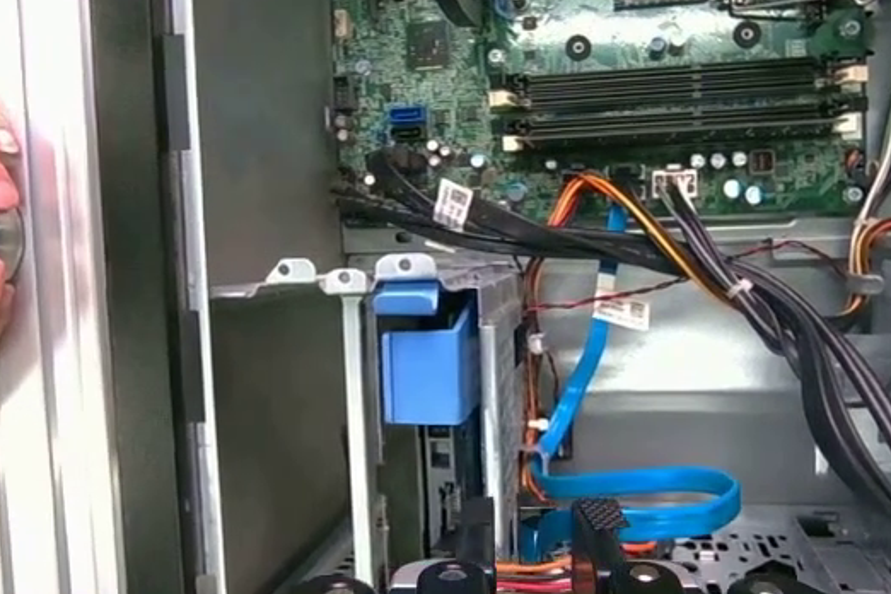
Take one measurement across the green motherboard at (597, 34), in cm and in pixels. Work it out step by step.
Actual span ≈ 24.4 cm
Opposite edges: (335, 34), (866, 34)
Span in pixels = 866 - 335 = 531 px
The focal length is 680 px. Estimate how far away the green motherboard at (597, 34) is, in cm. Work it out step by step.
Depth = focal length * actual span / span in pixels = 680 * 24.4 / 531 = 31.2 cm
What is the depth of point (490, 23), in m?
0.322
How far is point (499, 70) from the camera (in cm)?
32.2
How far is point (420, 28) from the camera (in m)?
0.328
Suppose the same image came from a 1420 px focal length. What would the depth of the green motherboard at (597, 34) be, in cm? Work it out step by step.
Depth = focal length * actual span / span in pixels = 1420 * 24.4 / 531 = 65.3 cm
